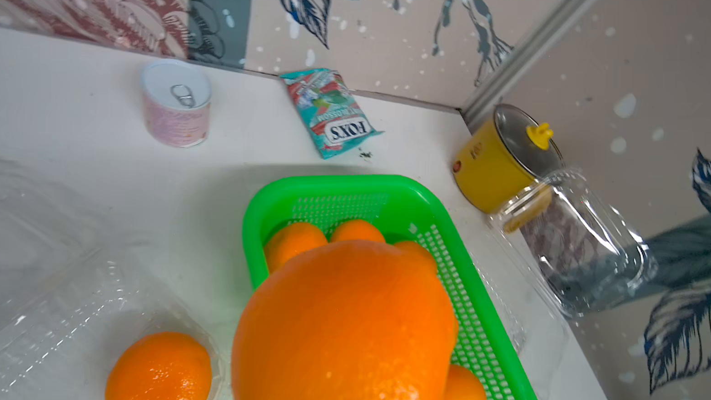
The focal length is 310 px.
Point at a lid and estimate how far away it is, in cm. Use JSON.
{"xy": [541, 160], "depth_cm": 52.8}
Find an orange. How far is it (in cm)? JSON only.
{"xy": [159, 379], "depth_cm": 23.1}
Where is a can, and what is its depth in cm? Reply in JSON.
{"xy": [175, 82], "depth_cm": 35.6}
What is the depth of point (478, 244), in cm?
56.6
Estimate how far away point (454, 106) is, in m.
0.785
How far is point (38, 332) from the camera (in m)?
0.260
